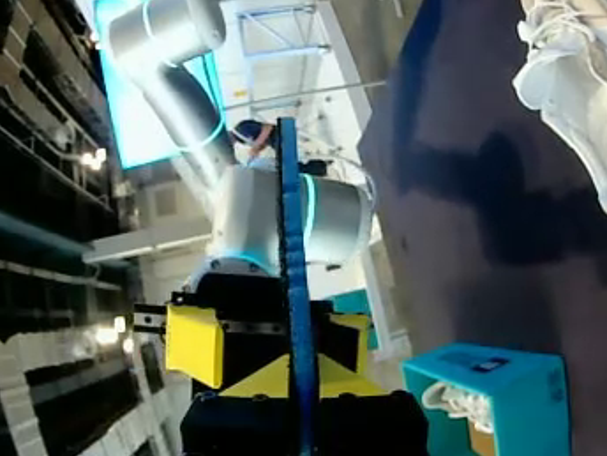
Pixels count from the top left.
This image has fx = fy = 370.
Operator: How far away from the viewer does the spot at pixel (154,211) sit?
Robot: Its depth is about 683 centimetres.
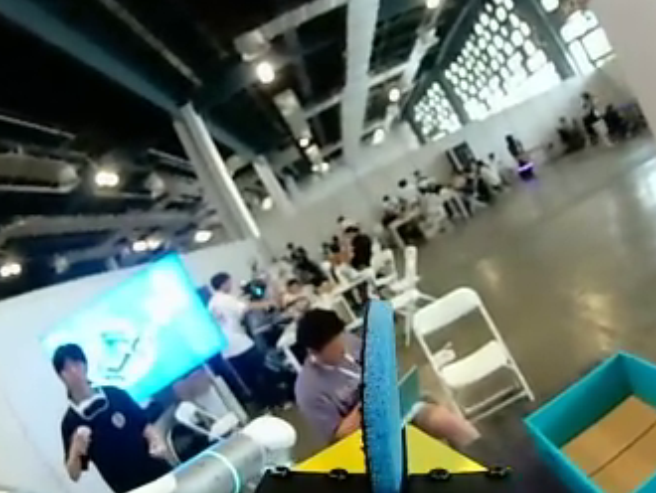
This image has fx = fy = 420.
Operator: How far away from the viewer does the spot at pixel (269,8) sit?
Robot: Its depth is about 569 centimetres.
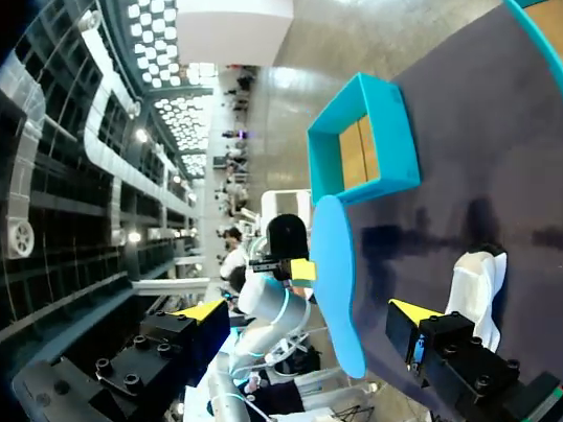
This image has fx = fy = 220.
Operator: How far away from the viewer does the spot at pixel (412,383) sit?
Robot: Its depth is about 41 centimetres.
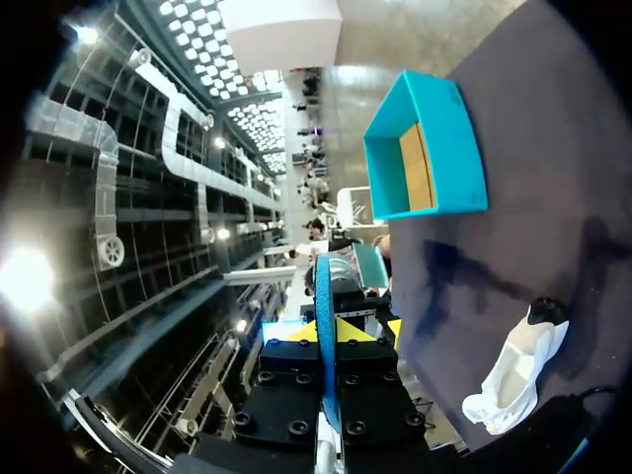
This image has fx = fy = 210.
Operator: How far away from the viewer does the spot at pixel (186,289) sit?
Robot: Its depth is about 504 centimetres.
